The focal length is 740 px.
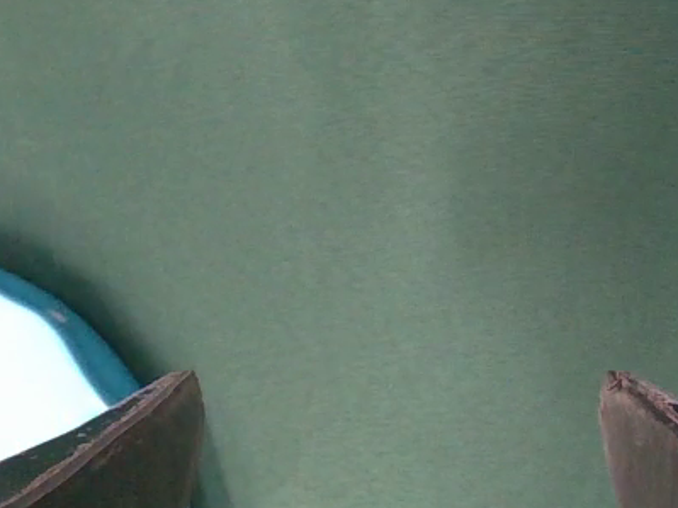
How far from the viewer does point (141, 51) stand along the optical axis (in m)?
0.230

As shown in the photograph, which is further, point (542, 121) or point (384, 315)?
point (384, 315)

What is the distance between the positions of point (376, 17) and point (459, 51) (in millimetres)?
24

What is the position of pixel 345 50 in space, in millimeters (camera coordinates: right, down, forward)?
(2, -53, 197)

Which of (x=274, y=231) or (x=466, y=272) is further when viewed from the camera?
(x=274, y=231)

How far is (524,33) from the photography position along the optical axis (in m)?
0.173

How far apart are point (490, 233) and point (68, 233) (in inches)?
6.08

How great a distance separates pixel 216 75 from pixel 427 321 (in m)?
0.093

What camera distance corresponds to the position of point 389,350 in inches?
8.39

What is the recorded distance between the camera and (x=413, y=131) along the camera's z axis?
7.58 inches

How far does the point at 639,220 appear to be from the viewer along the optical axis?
0.555 ft

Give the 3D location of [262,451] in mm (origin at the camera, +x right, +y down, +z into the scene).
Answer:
(-26, 67, 249)

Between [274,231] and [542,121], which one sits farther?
[274,231]

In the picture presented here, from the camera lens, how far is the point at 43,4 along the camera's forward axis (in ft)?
0.797

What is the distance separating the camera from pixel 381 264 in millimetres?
207

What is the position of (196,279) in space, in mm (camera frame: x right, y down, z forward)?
(-46, 9, 244)

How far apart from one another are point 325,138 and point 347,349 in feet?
0.204

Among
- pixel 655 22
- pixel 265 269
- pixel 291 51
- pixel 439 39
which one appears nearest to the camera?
pixel 655 22

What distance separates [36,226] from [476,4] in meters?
0.178

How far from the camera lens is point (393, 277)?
207mm

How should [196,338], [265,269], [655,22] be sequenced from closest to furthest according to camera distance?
[655,22]
[265,269]
[196,338]

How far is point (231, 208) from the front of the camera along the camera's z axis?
229 millimetres

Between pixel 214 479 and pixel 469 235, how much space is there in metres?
0.138
